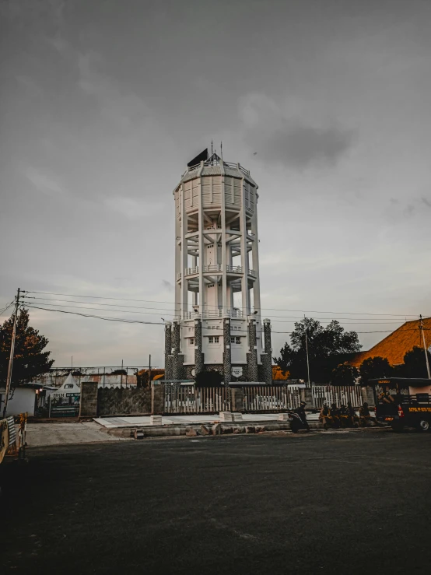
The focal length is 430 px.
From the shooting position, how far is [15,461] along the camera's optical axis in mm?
11227

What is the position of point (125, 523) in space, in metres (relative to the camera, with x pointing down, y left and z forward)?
(3.04, 1.16, 5.56)

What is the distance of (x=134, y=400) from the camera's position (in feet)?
96.2

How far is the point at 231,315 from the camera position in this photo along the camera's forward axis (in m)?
51.7

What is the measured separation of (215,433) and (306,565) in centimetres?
1580

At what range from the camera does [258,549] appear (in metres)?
4.55

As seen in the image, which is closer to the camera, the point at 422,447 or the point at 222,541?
the point at 222,541

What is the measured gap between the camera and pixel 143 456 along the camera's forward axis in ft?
40.0

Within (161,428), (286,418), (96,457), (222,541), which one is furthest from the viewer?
(286,418)

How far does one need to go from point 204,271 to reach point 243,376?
12982mm

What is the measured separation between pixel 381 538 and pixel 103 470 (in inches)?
265

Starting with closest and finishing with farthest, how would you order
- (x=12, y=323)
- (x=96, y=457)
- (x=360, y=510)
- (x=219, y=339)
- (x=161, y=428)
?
(x=360, y=510) → (x=96, y=457) → (x=161, y=428) → (x=12, y=323) → (x=219, y=339)

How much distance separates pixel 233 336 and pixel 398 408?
32.4 meters

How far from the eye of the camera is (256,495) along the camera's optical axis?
280 inches

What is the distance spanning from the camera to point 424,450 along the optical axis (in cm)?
1268

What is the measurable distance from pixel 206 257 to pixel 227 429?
1470 inches

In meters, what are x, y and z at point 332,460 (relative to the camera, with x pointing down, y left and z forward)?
(4.40, -2.98, 10.98)

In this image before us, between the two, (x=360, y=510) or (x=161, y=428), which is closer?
(x=360, y=510)

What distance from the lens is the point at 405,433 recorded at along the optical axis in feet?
60.0

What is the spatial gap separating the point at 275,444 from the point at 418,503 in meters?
8.84

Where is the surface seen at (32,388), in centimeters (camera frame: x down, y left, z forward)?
(859, 1557, 3662)

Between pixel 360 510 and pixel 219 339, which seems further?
pixel 219 339

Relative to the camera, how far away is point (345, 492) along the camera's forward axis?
727 centimetres
